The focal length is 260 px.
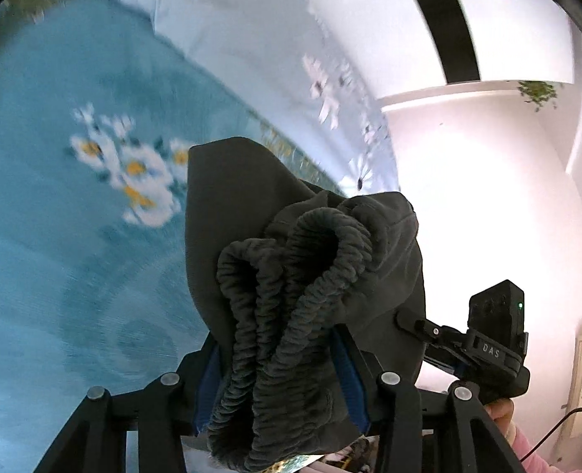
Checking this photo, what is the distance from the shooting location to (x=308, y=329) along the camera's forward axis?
106 millimetres

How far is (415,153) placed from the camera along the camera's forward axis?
1.381m

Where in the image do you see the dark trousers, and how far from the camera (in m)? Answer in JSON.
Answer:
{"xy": [299, 270], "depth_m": 0.119}

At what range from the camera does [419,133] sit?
1.370 metres

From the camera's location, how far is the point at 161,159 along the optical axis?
0.292m

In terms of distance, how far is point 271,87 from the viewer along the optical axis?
0.471 meters

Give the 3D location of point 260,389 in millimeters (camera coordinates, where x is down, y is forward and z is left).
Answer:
(69, 101, 13)

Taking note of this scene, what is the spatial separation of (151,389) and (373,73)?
1.686 metres

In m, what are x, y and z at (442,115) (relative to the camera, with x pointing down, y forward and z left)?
(-0.792, 1.294, -0.962)

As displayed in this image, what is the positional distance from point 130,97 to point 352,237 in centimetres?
33.0

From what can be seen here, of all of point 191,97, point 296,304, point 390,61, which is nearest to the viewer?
point 296,304

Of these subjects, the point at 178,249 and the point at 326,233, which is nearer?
the point at 326,233

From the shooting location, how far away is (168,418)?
0.183ft

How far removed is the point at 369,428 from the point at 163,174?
0.329 metres

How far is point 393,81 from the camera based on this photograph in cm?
131.4

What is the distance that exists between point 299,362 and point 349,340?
0.026 m

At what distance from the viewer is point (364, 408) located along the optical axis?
2.75 inches

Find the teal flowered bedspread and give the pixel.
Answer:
(28, 228)

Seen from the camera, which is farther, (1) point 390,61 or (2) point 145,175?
(1) point 390,61
